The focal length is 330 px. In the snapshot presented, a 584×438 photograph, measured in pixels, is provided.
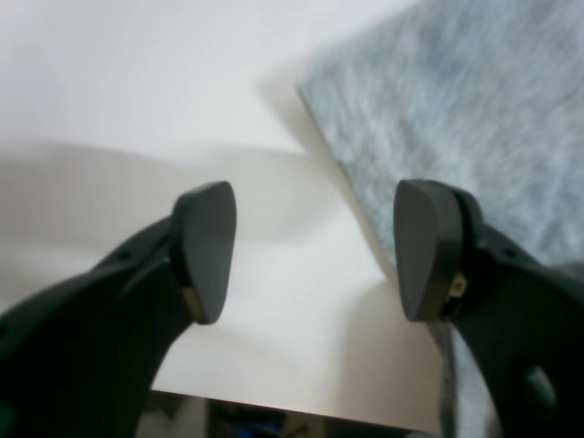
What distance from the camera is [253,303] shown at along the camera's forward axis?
0.17 metres

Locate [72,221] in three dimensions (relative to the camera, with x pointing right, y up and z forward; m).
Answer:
(-0.118, -0.002, 0.191)

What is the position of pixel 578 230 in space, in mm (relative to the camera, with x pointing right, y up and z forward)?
(118, -5, 125)

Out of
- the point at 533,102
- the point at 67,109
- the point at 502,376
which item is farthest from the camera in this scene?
the point at 67,109

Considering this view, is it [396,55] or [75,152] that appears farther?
[75,152]

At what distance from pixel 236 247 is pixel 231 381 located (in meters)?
0.08

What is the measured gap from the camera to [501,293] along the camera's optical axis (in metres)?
0.07

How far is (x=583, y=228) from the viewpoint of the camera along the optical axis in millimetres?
124

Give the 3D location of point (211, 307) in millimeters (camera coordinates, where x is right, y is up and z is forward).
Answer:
(-23, -25, 96)

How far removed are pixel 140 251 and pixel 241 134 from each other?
0.09m

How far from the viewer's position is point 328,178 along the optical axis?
5.79 inches

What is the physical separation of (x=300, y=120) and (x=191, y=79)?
0.05 m

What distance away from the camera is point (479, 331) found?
0.249 ft

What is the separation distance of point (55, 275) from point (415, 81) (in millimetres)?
217

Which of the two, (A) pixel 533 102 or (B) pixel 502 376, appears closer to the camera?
(B) pixel 502 376

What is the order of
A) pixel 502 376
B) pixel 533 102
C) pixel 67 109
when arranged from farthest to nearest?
pixel 67 109, pixel 533 102, pixel 502 376

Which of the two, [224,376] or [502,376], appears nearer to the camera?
[502,376]

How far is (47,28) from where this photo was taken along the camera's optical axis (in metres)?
0.17

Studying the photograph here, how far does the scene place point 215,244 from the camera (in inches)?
3.98

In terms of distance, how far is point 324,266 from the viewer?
157 mm

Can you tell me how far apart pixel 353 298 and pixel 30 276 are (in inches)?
7.42

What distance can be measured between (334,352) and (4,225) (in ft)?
0.66

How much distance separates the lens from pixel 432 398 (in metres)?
0.16
